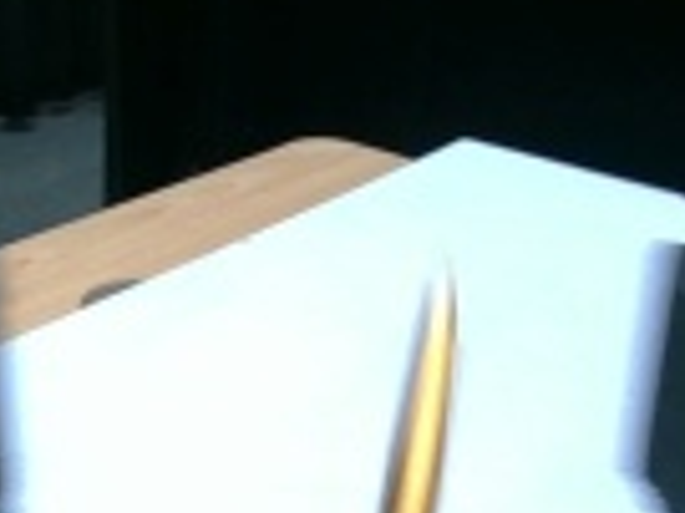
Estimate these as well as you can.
### how far is pixel (499, 78) from pixel (560, 439) in real life
0.78 m.

### Given pixel (27, 114) and pixel (550, 175), return the one closer to the camera.
Pixel (550, 175).

### Between pixel (550, 175) and pixel (378, 27), how far is it?
0.65 m.

### Distance from camera to pixel (499, 78): does it exceed 0.64 m? Write 1 for yes and 0 for no.
1

### Who is nearer to the camera, pixel (38, 124) or pixel (378, 27)?
Pixel (378, 27).

